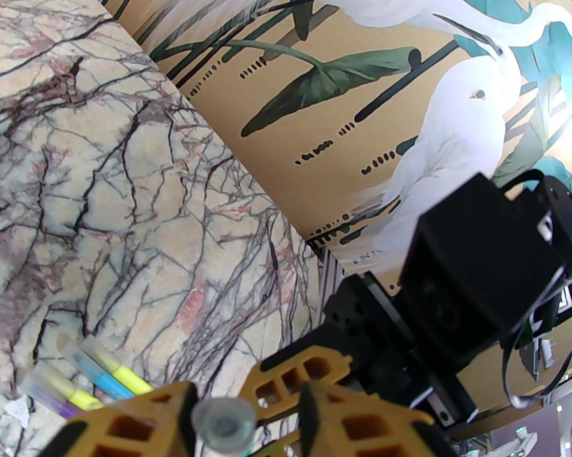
1. whether the surface at column 227, row 107 is farther from the viewer than the surface at column 104, row 375
yep
2. distance the surface at column 210, row 7 and the surface at column 342, row 164
Answer in m.
0.379
3. Measure the surface at column 104, row 375 to the surface at column 261, row 9, straight line. Answer in m.
0.566
4. I'd like to know which is nearer the camera: the surface at column 231, row 405 or the surface at column 261, row 9.
surface at column 231, row 405
5. Which has the larger distance to the camera, the surface at column 342, row 164 or the surface at column 210, row 7?
surface at column 342, row 164
6. What depth would a depth sensor at the camera report for the surface at column 427, row 324, in m?
0.103
